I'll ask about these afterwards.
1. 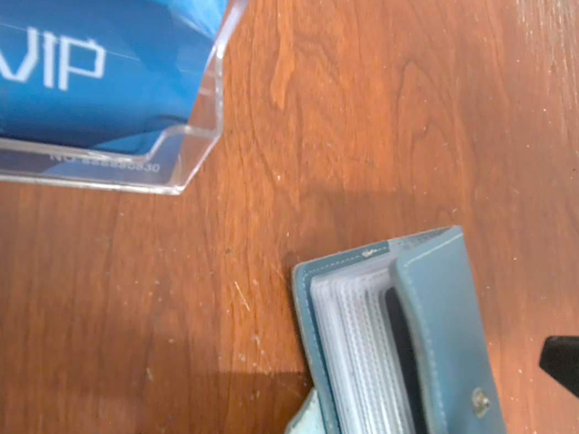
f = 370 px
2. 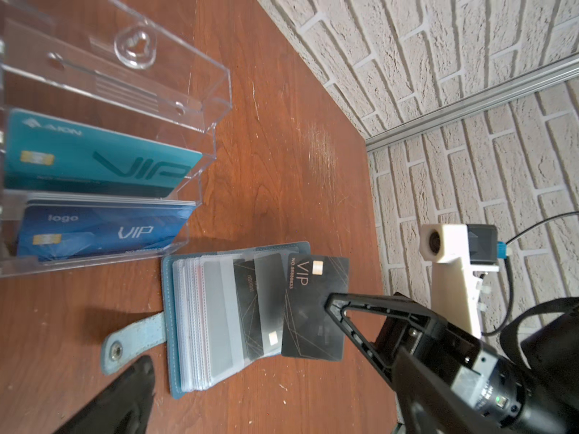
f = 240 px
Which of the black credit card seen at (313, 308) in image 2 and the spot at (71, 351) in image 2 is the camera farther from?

The more distant is the black credit card seen at (313, 308) in image 2.

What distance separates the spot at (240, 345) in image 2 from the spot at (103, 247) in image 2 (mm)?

Approximately 132 mm.

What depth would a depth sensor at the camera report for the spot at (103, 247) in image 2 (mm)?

About 149 mm.

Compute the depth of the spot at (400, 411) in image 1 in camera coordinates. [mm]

Roughly 111 mm from the viewpoint.

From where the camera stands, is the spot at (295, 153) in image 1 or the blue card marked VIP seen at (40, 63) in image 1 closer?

The blue card marked VIP seen at (40, 63) in image 1 is closer.

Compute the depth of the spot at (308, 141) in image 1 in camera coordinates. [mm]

Looks like 157 mm.

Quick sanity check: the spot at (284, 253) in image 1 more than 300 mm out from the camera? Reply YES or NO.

NO.

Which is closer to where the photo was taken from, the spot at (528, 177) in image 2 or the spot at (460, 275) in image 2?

It looks like the spot at (460, 275) in image 2 is nearer.

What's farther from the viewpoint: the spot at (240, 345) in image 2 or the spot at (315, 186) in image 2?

I think the spot at (315, 186) in image 2.

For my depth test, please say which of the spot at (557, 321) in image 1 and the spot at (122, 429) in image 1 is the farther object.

The spot at (557, 321) in image 1 is the more distant one.

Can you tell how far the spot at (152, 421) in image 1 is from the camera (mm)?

Roughly 100 mm from the viewpoint.

